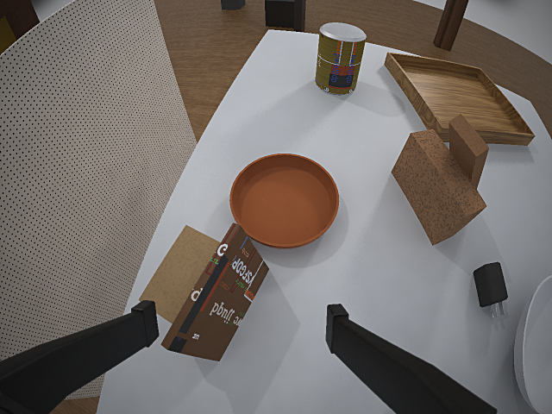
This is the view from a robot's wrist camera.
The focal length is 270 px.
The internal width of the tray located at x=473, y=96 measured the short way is 22.3 cm.
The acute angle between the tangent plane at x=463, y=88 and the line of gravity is 90 deg.
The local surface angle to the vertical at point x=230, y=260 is 14 deg.
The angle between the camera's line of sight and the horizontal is 60 deg.
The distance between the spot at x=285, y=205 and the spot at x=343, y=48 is 25.1 cm.
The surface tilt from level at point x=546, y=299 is 42 deg.
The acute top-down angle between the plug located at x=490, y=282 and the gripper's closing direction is 90 deg.
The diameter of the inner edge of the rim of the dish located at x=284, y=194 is 11.7 cm.
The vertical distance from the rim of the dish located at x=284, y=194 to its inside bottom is 1.8 cm.
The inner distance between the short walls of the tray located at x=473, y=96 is 27.1 cm.
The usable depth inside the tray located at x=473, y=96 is 2.7 cm.
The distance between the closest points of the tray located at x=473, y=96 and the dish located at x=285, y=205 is 20.9 cm.
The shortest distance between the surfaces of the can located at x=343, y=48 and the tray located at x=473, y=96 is 9.6 cm.
